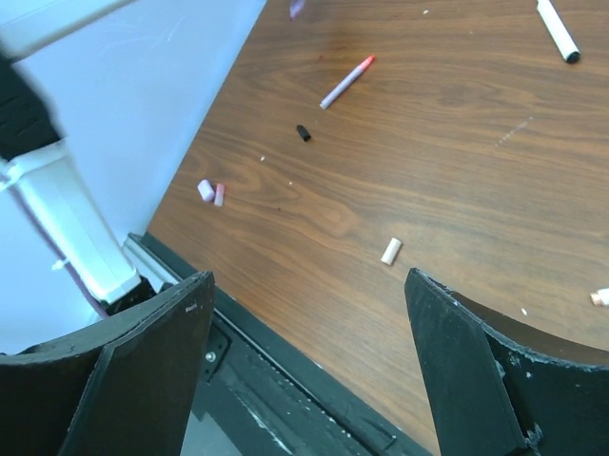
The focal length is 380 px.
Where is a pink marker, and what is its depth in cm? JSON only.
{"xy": [360, 68], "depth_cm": 54.5}
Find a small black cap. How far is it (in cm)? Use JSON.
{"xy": [301, 128], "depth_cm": 57.7}
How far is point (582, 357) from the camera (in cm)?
6.3
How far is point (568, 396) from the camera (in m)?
0.055
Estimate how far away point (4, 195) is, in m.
0.596
